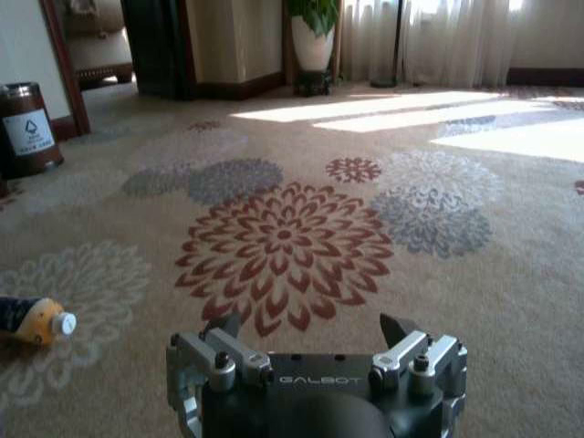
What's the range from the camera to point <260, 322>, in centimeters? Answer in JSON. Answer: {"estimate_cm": 59.0}
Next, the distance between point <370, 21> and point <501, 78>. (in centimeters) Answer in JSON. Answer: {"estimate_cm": 103.4}
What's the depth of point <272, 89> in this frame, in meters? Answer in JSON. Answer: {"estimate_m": 2.566}
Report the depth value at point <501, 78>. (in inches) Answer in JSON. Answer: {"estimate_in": 85.9}
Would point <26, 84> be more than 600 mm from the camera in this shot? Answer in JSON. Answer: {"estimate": true}
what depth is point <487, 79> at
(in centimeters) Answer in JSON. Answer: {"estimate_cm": 220.6}
